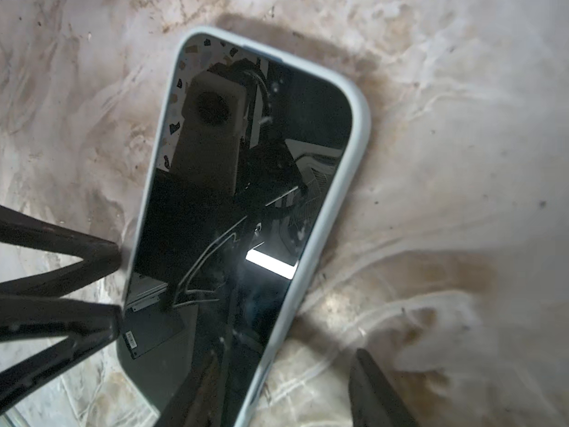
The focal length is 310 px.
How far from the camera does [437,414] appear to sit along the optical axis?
0.091 meters

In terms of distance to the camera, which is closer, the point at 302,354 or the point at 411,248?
the point at 411,248

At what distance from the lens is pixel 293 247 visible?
0.095m

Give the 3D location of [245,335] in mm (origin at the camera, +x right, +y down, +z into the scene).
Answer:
(-13, 39, 110)

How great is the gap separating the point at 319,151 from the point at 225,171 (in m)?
0.034

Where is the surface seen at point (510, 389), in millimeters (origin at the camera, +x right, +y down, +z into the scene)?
(57, 41, 81)

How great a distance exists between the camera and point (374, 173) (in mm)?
89

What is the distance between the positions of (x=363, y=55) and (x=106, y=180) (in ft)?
0.444

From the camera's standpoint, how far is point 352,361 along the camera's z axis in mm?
102

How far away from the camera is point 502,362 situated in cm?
8.1

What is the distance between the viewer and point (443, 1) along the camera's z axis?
0.243 ft

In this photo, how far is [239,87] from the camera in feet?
0.314

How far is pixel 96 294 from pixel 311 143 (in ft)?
0.503

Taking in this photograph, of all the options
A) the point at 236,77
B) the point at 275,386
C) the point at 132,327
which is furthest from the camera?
the point at 132,327

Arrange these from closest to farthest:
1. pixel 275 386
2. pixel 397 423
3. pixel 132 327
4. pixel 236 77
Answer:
pixel 397 423
pixel 236 77
pixel 275 386
pixel 132 327

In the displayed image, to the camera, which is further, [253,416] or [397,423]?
[253,416]

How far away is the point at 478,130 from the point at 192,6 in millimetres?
107

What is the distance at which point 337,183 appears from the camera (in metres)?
0.085

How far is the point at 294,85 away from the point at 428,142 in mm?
40

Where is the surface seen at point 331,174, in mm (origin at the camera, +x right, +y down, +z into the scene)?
(13, -10, 86)

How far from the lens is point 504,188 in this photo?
0.074 m

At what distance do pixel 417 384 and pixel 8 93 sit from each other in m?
0.272

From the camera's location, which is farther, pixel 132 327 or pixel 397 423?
pixel 132 327
